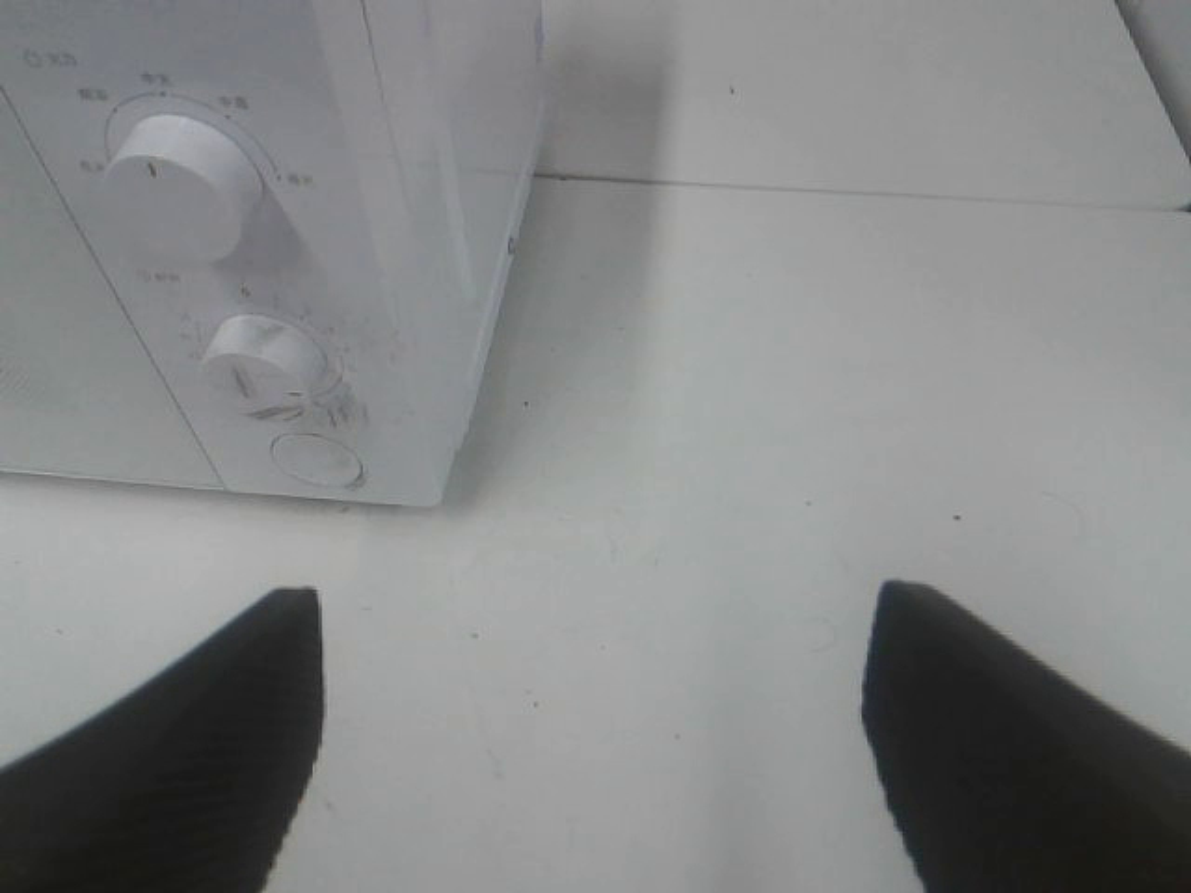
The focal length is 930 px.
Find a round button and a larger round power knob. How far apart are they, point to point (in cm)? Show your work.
Round button: at (317, 460), depth ≈ 36.9 cm
Larger round power knob: at (183, 186), depth ≈ 24.8 cm
Gap across the image ≈ 7.9 cm
Depth gap = 36.9 - 24.8 = 12.1 cm
Total distance = √(gap across the image² + depth gap²) = √(7.9² + 12.1²) = 14.5 cm
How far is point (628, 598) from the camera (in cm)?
38.1
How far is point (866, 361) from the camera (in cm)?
46.5
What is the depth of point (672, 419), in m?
0.442
